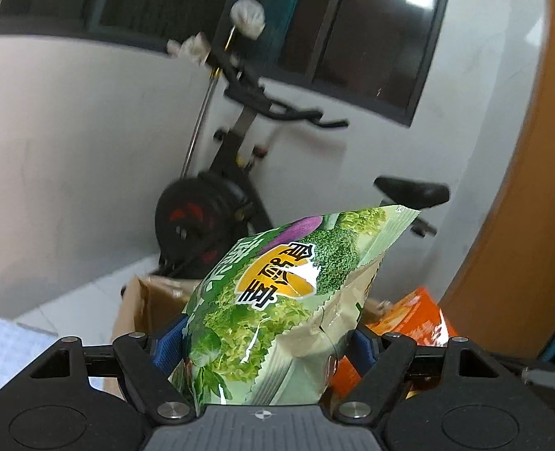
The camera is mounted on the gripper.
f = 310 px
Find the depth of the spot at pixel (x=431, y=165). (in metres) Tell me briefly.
About 1.12 m.
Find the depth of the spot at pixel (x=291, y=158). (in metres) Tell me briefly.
About 1.37 m.
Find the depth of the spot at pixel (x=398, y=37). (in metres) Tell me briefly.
About 1.12 m.
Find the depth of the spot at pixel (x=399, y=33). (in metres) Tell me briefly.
About 1.11 m.
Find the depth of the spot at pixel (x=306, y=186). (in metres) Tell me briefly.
About 1.36 m.
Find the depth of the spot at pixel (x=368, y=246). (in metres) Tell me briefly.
About 0.11 m.
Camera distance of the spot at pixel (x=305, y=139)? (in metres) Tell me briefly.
That's 1.32 m.
